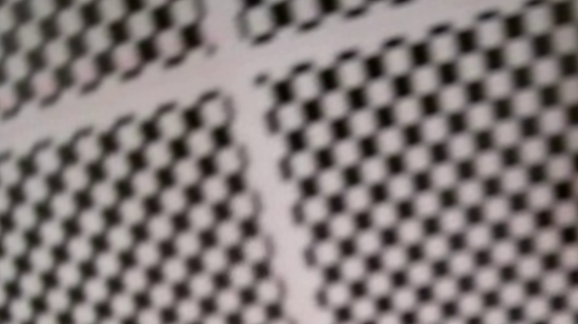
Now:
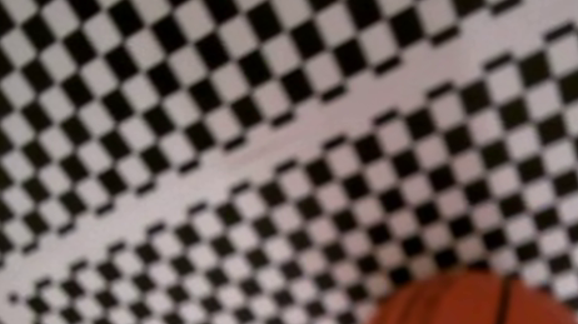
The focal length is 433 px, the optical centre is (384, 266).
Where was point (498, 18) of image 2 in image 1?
out of view
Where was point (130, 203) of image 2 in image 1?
[382, 11]
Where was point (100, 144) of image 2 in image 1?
out of view
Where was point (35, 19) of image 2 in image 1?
out of view
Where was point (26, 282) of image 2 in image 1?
[242, 74]
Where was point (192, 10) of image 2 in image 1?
out of view
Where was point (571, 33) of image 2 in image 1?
out of view
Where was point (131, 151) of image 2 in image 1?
out of view
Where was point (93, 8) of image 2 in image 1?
out of view
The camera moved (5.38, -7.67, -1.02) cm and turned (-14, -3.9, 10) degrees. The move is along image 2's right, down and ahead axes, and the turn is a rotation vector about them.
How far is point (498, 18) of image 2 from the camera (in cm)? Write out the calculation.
In image 1: out of view, so can't triangulate
Estimated depth ~ 8.6 cm
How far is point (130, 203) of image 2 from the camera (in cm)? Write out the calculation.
In image 1: (382, 11)
Lens distortion: small
Without the rotation = (382, 11) rotated by (14, 3.9, -10) degrees = (350, -155)
Parallax in y = -155 - 203 = -358 px
Pixels from centre = -155 - 266 = -421 px
Depth = (focal length * move down - pixels from centre * move ahead) / parallax = (433 * (-7.67) - (-421) * (-1.02)) / (-358) = (-3321.11 - 429.42) / (-358) = -3750.53 / (-358) = 10.5 cm
